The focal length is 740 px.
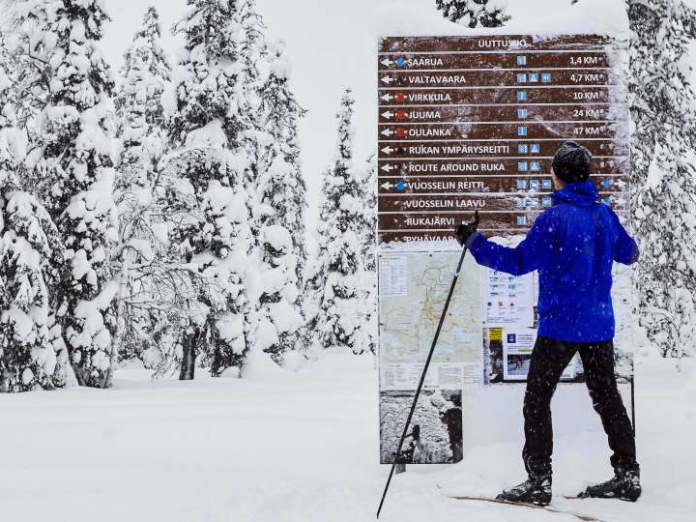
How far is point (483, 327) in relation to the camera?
591cm

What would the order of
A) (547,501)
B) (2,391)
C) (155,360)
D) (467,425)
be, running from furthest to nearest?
(155,360) → (2,391) → (467,425) → (547,501)

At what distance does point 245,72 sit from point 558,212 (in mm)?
19275

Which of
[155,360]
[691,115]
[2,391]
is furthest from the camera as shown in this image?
[155,360]

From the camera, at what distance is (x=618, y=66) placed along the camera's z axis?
6003 millimetres

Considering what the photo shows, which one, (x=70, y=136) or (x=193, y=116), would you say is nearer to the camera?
(x=70, y=136)

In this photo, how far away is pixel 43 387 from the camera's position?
52.0ft

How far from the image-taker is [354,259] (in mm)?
34959

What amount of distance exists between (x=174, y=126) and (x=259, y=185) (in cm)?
1039

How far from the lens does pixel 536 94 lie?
5.99m

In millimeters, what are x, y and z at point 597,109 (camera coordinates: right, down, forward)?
(1992, -1207, 5983)

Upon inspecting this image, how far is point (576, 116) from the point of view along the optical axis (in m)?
5.98

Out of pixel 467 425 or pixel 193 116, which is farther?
pixel 193 116

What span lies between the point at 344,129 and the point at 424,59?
28351mm

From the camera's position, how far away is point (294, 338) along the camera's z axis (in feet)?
122

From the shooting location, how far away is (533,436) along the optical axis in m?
4.59

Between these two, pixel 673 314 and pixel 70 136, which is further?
pixel 673 314

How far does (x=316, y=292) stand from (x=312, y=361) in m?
4.63

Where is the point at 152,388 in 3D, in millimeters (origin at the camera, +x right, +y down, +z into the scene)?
(-4501, 2921, 16945)

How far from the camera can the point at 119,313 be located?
679 inches

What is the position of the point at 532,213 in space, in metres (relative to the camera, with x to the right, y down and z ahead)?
(1.45, -0.38, 5.89)

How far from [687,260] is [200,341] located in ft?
47.9

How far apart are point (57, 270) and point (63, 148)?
2822 millimetres
